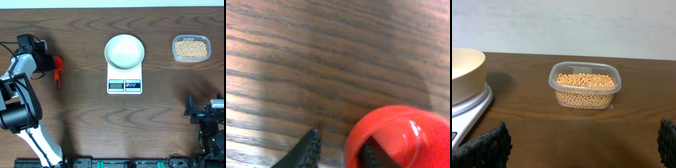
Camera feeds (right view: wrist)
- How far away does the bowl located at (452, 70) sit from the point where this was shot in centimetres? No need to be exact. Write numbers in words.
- Thirty-five centimetres
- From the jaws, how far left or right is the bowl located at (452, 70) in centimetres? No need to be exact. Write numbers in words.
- Thirty centimetres left
